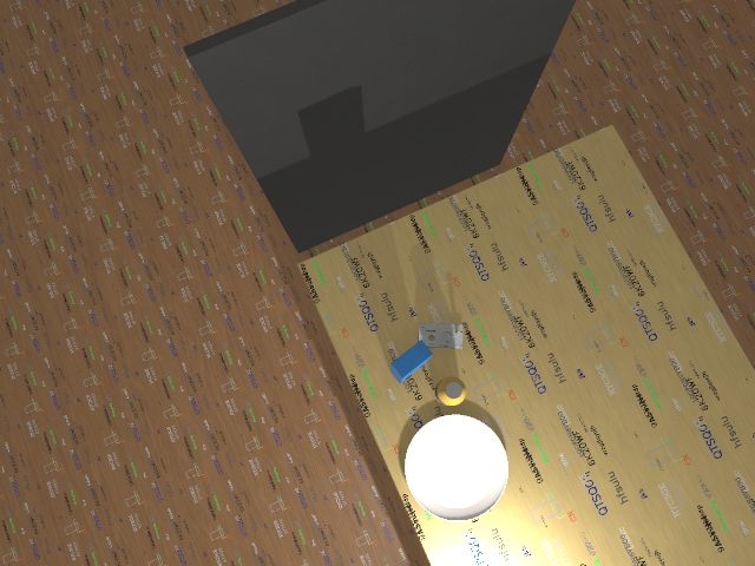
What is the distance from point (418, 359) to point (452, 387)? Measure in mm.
134
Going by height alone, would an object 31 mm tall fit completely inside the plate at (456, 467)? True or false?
False.
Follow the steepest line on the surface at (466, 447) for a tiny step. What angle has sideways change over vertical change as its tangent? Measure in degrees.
90
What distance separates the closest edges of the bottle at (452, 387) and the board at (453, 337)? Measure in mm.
61
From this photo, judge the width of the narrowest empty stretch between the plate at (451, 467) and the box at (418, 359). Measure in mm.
93
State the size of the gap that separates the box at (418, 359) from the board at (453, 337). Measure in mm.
11
